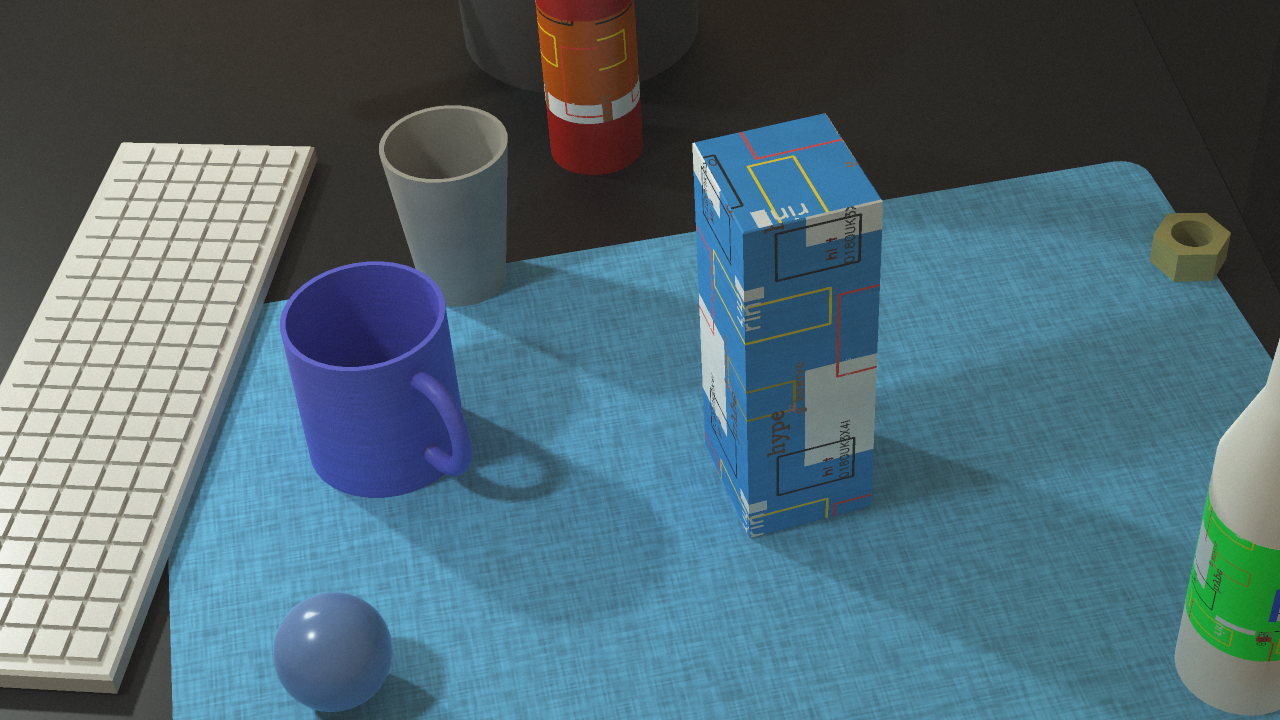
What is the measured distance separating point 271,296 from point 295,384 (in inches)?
6.77

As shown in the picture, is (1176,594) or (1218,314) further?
(1218,314)

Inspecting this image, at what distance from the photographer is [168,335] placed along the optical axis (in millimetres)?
1136

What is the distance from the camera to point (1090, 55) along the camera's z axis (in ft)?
4.342

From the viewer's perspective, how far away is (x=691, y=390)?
1100mm

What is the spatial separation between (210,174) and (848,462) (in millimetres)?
484

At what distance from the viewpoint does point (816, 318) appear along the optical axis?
0.927m

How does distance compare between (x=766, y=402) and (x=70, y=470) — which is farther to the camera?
(x=70, y=470)

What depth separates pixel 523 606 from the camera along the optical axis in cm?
99.1

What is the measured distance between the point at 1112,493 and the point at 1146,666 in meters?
0.114

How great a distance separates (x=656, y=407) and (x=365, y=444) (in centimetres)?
16.7

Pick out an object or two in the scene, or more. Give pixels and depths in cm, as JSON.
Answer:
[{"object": "keyboard", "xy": [128, 396], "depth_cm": 109.9}, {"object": "nut", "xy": [1190, 247], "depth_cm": 113.7}]

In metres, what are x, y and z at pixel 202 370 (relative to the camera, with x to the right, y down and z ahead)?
(-0.248, 0.006, 1.116)

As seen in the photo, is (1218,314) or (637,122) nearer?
(1218,314)

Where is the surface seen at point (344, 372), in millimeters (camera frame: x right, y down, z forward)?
(-149, 6, 990)

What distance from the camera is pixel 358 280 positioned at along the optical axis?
41.59 inches

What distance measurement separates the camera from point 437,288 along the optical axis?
1.033m

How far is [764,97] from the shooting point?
130.8 centimetres
